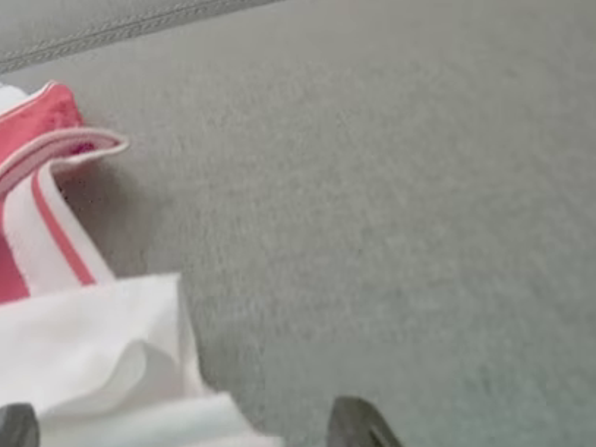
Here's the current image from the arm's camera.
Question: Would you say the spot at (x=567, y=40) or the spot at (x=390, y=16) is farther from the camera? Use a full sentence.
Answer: Out of the spot at (x=567, y=40) and the spot at (x=390, y=16), the one further from the camera is the spot at (x=390, y=16).

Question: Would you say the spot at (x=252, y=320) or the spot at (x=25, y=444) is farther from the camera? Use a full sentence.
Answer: Out of the spot at (x=252, y=320) and the spot at (x=25, y=444), the one further from the camera is the spot at (x=252, y=320).

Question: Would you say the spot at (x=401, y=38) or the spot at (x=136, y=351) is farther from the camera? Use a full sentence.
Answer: Out of the spot at (x=401, y=38) and the spot at (x=136, y=351), the one further from the camera is the spot at (x=401, y=38).

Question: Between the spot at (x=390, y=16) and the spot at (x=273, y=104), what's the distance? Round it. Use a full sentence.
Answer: Between the spot at (x=390, y=16) and the spot at (x=273, y=104), the distance is 9 cm.

